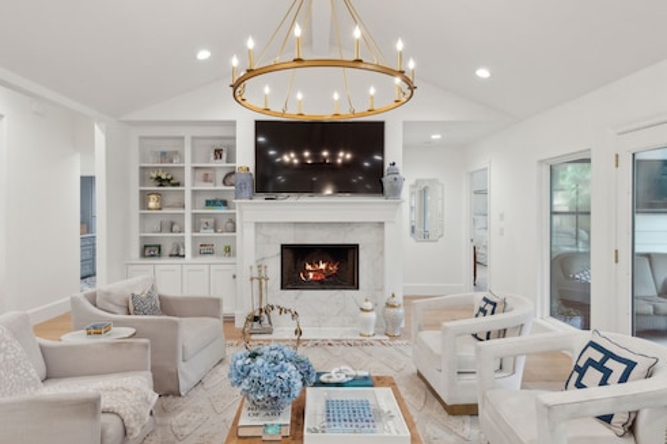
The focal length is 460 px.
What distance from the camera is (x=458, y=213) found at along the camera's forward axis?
7256 mm

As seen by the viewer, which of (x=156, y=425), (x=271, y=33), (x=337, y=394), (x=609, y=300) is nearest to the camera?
(x=337, y=394)

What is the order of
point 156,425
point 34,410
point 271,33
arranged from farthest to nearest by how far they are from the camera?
point 271,33
point 156,425
point 34,410

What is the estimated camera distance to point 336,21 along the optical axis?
14.2 ft

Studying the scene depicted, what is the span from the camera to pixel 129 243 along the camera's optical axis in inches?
222

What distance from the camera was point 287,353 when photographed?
7.22 ft

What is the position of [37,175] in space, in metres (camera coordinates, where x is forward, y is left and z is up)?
(5.61, 3.69, 0.58)

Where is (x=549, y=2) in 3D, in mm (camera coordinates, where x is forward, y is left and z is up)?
(3048, -1419, 1449)

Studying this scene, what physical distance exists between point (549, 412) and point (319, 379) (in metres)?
1.19

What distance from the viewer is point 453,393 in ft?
9.96

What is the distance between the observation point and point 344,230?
17.5ft

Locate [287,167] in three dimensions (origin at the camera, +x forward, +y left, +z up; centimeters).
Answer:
(525, 53, 62)

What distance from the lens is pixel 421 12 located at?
3817mm

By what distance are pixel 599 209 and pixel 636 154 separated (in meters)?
0.57

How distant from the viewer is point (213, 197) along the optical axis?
597 cm

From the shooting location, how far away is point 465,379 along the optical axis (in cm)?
306

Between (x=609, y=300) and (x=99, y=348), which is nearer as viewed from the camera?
(x=99, y=348)

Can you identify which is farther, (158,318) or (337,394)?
(158,318)

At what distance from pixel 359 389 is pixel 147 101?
4.17 meters

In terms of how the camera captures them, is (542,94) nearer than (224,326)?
Yes

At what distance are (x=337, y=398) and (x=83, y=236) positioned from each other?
7899 mm

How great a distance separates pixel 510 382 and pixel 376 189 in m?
2.75

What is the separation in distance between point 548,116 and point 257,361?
13.2 feet
